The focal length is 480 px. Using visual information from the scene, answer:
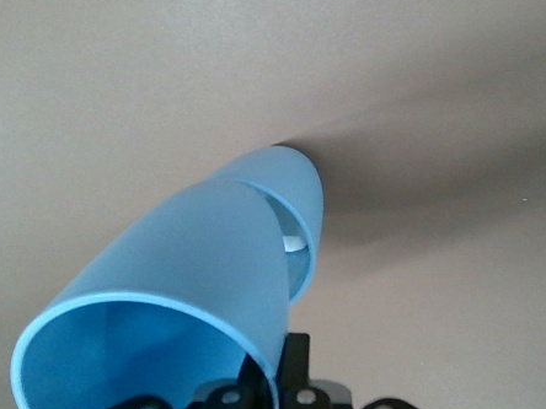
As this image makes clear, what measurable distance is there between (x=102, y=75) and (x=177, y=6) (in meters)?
0.075

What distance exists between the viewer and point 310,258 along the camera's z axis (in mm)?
241

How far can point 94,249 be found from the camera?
1.308 ft

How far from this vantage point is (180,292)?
12.9 centimetres

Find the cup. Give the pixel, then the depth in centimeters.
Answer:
[182,286], 13.1 centimeters

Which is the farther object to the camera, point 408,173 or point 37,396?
point 408,173

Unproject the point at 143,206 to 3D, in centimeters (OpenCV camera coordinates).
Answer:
(-9.8, 0.2, 37.2)

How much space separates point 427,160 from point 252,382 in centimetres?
22.0

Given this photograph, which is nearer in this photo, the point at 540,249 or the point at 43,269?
the point at 540,249

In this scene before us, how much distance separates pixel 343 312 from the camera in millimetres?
365

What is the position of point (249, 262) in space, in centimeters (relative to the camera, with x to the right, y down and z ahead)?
(-0.7, 1.9, 15.7)

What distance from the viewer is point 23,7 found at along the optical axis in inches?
13.17

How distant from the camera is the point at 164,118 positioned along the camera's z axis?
34.0cm

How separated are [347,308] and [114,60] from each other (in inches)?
9.66

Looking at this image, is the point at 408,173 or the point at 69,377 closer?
the point at 69,377

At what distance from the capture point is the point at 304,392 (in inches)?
4.73

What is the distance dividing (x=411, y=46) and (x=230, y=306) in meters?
0.217

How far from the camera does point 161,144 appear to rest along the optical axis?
34.8 centimetres
